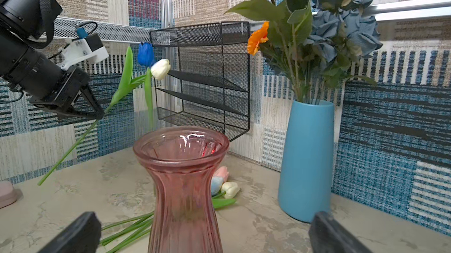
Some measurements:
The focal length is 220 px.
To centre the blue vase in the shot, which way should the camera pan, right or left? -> right
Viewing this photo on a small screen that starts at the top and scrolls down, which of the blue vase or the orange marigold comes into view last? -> the blue vase
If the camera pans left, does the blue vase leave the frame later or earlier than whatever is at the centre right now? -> earlier
